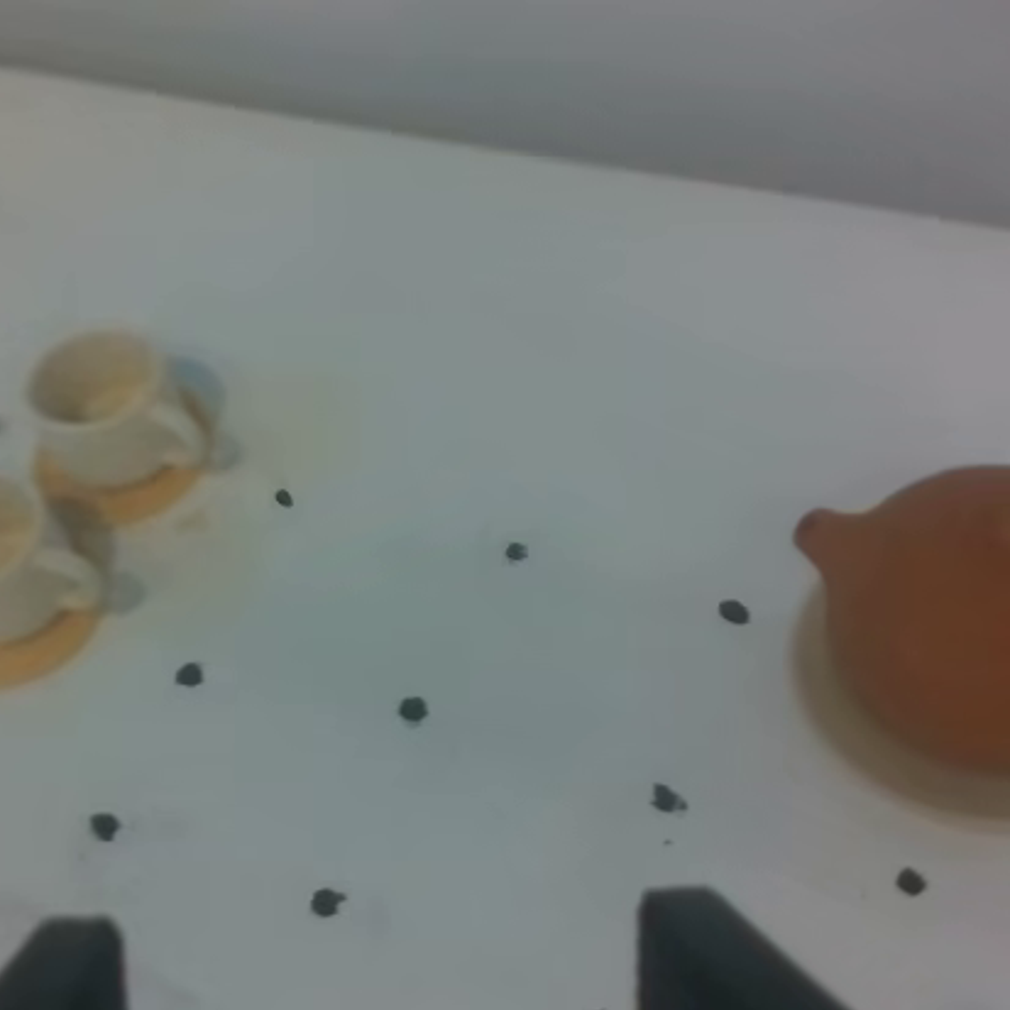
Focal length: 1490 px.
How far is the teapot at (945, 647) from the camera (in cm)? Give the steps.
Physical size ≈ 8.1 cm
Edges: (945, 473), (945, 761)
Size in pixels = 761 - 473 = 288 px
Depth = focal length · physical size / size in pixels = 1490 · 8.1 / 288 = 41.9 cm
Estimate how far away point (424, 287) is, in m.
0.606
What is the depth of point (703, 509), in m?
0.515
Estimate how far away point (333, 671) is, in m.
0.510
